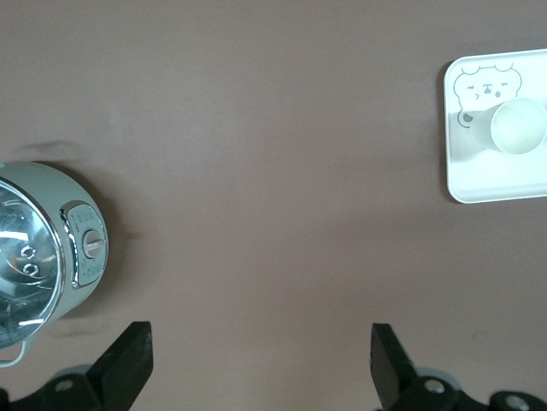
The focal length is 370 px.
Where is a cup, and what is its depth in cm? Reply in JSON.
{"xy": [513, 128], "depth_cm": 51.5}
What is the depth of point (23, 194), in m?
0.468
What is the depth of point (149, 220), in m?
0.602
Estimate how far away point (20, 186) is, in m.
0.474
